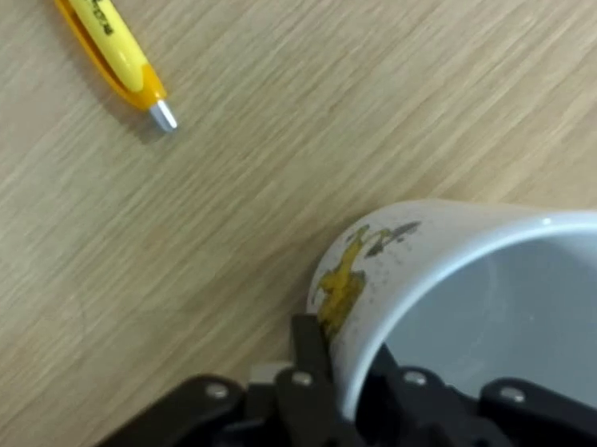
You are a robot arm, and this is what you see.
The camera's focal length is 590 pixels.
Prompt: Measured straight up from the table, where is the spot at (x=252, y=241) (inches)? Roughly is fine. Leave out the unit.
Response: 0

